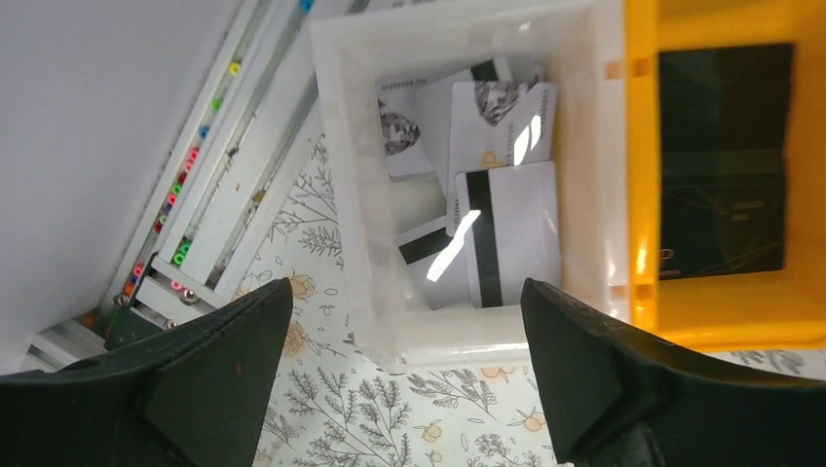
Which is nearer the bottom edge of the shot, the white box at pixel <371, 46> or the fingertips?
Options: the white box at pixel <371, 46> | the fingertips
the fingertips
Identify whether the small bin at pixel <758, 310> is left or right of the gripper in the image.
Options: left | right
right
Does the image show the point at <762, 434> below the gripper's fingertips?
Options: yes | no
yes
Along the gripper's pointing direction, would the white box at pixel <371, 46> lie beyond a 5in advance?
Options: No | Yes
No
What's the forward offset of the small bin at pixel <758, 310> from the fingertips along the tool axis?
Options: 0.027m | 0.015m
0.027m
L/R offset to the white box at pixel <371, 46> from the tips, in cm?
Left: 1.7cm.
